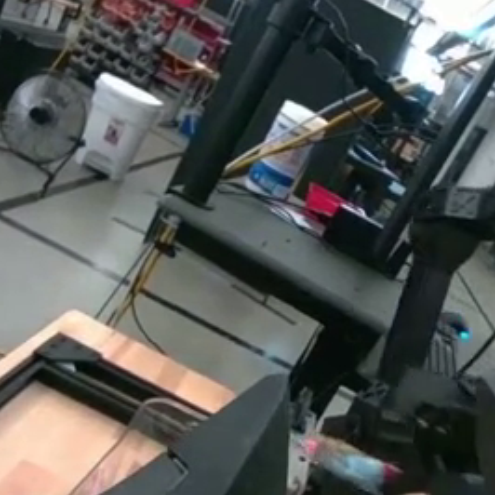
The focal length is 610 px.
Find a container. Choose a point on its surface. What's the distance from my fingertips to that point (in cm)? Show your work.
Where the fingertips would meet: pixel (385, 401), depth ≈ 11.0 cm
Container: pixel (123, 114), depth ≈ 362.0 cm
Forward = object depth - fingertip depth = 362.0 - 11.0 = 351.0 cm
Right of the fingertips ≈ -124.7 cm
Down from the fingertips ≈ -111.4 cm
Distance = √(forward² + right² + down²) = √(351.0² + (-124.7)² + (-111.4)²) = 388.8 cm
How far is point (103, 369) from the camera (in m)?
0.723
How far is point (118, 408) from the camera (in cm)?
68.3
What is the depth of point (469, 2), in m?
4.664
